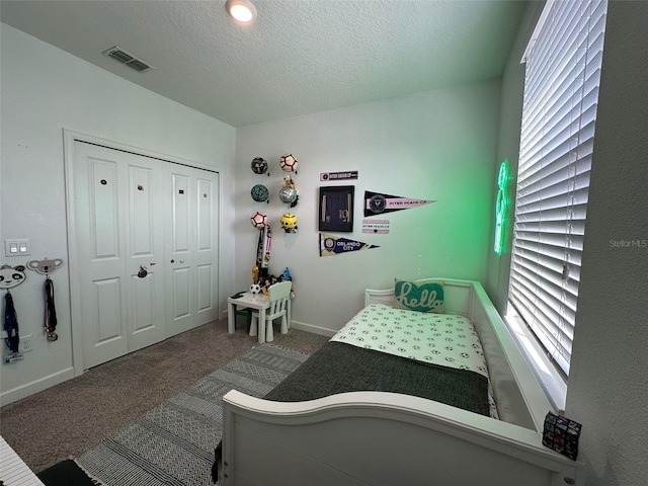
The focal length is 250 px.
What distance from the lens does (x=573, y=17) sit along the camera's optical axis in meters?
0.86

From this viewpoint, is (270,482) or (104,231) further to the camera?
(104,231)

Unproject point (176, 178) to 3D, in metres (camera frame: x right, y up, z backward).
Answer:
(-1.61, 0.70, -2.75)

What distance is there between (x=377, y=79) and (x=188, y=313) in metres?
3.17

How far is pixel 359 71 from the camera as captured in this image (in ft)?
6.85

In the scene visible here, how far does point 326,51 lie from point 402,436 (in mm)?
2270

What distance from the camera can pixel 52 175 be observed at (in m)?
1.91

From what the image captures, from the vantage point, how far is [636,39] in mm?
466

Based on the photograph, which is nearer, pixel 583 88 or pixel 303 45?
pixel 583 88

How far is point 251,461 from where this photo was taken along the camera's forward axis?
89cm

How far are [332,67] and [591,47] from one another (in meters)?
1.74

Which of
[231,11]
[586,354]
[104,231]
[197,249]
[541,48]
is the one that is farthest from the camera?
[197,249]

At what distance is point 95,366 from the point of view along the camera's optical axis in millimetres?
2209

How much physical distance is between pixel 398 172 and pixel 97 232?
2823mm

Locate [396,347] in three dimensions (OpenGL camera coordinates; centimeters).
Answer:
(46, -66, -158)

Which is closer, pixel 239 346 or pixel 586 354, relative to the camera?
pixel 586 354

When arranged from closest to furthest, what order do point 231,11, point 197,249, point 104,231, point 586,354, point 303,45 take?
point 586,354, point 231,11, point 303,45, point 104,231, point 197,249

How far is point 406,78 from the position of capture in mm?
2189

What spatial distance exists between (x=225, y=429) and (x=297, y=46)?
228 centimetres

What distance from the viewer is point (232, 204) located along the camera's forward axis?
11.2 feet

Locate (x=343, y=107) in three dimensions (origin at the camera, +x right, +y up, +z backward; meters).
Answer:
(0.21, 1.47, -2.74)

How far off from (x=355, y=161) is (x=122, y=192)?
7.51 feet

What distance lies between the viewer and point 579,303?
61 cm
